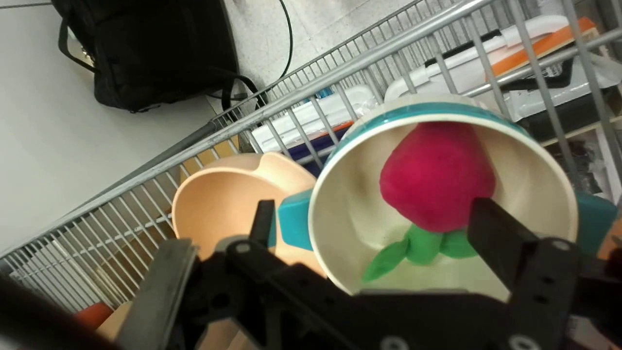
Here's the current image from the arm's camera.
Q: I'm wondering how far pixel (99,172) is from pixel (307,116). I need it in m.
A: approximately 0.463 meters
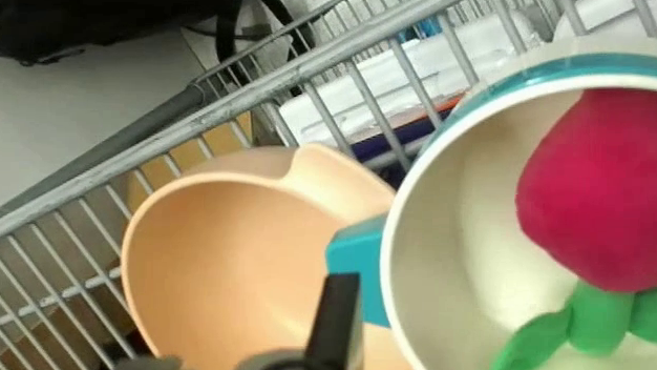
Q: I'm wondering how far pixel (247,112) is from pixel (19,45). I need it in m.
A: approximately 0.580 meters
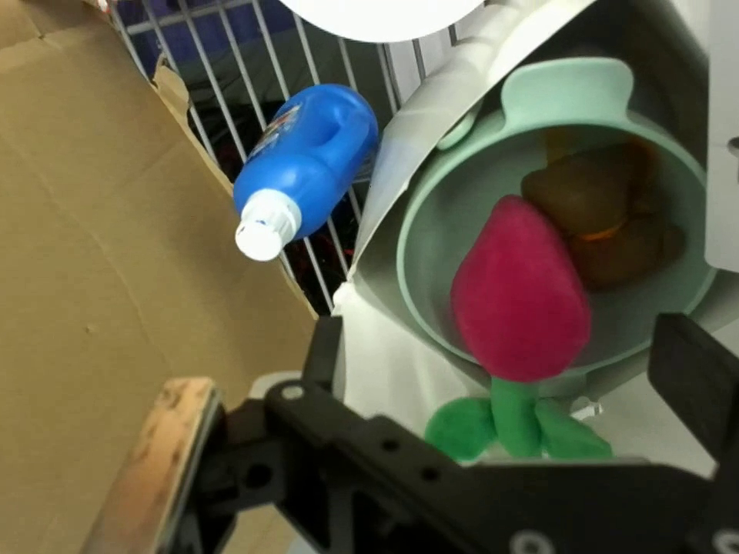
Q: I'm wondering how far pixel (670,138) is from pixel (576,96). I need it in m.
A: approximately 0.034 meters
